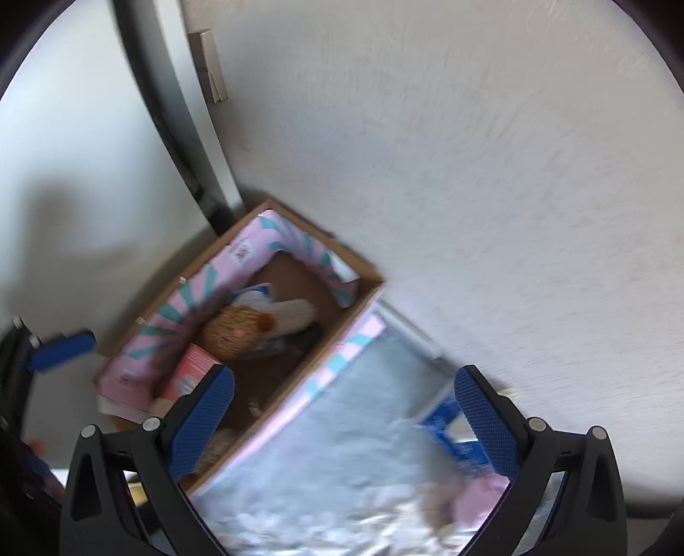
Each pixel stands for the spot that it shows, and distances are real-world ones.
I'd like to know the distance between the spot at pixel x=266, y=273 and the spot at pixel x=413, y=395. Answer: around 22.9 cm
Would the spot at pixel x=266, y=273 be more than 70 cm from the camera in this shot? Write 1 for yes and 0 for no. Answer: 0
How far does the spot at pixel x=408, y=472 lie from the point of view of this shot? Answer: around 23.2 cm
What distance separates the spot at pixel x=326, y=462 from the camera? Answer: around 24.0 cm
The spot at pixel x=413, y=395 vs the spot at pixel x=150, y=131, which is nearer the lens? Answer: the spot at pixel x=150, y=131
Is the distance from the camera to the spot at pixel x=228, y=178 greater than the distance to the spot at pixel x=244, y=79? Write 1 for yes and 0 for no. Answer: 1
